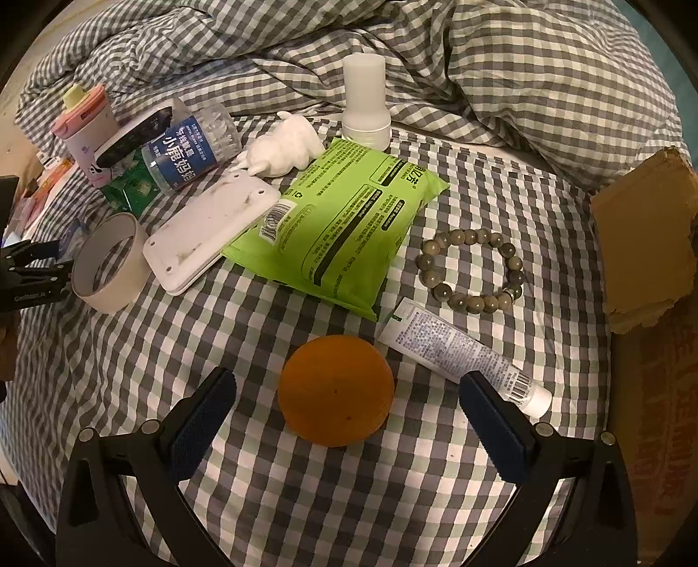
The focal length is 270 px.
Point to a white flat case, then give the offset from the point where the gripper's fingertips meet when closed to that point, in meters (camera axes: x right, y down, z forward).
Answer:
(210, 231), offset (-0.095, -0.078, 0.033)

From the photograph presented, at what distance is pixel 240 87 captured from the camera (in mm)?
227

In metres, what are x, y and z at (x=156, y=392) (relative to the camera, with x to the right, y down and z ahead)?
(-0.124, 0.065, 0.132)

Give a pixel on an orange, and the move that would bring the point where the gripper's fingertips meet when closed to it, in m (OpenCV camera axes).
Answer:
[336, 388], offset (-0.006, 0.005, -0.018)

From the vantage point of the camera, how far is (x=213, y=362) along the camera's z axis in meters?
0.14

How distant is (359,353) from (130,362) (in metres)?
0.16

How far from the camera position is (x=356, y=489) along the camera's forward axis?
0.388ft

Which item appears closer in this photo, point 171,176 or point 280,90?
point 171,176

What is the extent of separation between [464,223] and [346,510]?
212 mm

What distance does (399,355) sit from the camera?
15.1 centimetres

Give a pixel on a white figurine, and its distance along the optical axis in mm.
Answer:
[284,148], 190 mm

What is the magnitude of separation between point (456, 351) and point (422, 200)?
0.10 m

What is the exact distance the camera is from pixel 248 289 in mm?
166

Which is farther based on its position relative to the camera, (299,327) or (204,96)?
(204,96)

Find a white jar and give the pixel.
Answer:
[364, 103]

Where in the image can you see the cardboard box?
[646,244]

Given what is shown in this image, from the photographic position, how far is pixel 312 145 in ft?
0.64

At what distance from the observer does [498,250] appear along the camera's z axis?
0.18 m

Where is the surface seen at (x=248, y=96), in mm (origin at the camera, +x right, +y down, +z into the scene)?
(-117, -228, 237)

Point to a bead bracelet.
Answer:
(471, 271)

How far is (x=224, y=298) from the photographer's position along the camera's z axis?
16.2cm

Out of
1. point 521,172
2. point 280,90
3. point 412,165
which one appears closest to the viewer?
point 412,165
